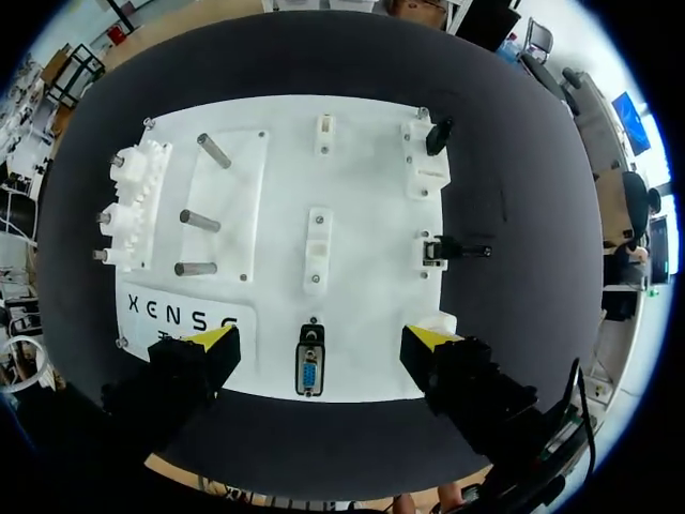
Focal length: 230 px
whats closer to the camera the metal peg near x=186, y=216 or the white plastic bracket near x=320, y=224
The metal peg
